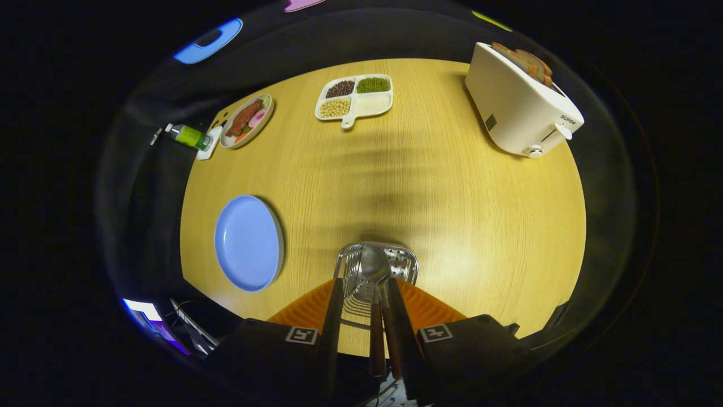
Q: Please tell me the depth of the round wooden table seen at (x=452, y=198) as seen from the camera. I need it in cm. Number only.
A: 23.5
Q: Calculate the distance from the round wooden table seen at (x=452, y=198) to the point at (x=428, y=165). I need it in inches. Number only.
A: 2.5
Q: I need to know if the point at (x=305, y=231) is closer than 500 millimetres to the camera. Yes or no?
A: Yes.
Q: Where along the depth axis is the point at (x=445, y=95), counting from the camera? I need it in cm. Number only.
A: 26.6
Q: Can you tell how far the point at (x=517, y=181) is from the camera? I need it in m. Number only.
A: 0.208
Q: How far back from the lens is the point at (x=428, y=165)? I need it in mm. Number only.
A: 252
